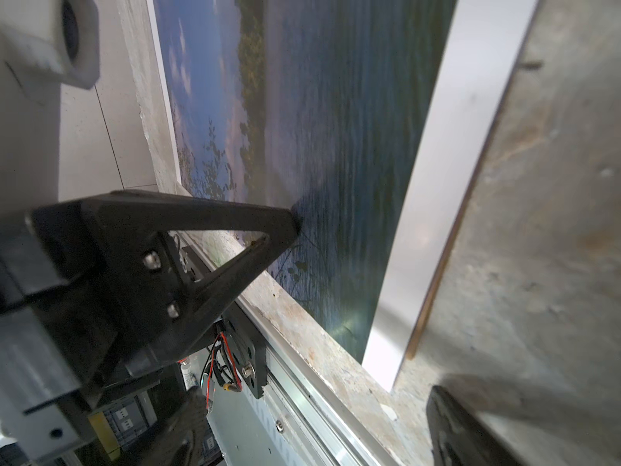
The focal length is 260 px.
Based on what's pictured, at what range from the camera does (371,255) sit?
10.1 centimetres

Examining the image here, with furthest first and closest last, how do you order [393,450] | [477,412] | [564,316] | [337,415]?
[337,415] → [393,450] → [477,412] → [564,316]

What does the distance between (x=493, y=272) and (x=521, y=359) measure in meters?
0.02

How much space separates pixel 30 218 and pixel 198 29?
15.7 cm

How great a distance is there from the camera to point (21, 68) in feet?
0.31

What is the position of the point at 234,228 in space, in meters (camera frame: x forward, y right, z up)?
(0.119, -0.034, 0.001)

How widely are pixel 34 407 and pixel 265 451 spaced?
0.27 metres

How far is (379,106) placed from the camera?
85 mm

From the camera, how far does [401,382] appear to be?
0.10m

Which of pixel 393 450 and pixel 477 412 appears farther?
pixel 393 450

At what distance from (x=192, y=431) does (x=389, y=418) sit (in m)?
0.08

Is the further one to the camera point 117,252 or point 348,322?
point 348,322

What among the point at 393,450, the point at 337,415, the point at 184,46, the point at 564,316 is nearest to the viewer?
the point at 564,316

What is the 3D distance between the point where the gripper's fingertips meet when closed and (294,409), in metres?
0.13

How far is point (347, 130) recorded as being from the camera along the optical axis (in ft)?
0.32

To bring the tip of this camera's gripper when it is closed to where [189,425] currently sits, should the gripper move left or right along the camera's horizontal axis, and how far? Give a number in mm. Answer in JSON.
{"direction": "left", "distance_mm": 38}

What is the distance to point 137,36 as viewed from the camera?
1.011 ft

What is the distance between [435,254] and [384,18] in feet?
0.22

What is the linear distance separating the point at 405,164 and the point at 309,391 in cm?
14.8

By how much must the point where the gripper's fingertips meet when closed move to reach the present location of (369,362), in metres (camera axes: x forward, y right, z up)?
(0.025, 0.026, 0.002)

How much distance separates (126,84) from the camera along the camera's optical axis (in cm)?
43.3

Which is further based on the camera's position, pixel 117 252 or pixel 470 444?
pixel 117 252

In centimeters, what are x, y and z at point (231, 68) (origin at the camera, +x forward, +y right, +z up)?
(15.5, -4.5, 8.7)

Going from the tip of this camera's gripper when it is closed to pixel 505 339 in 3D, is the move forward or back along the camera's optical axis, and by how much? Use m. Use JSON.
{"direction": "back", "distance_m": 0.021}

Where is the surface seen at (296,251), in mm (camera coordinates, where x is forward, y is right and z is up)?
(144, -8, -10)

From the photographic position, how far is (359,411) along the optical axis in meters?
0.13

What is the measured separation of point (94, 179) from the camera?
450 millimetres
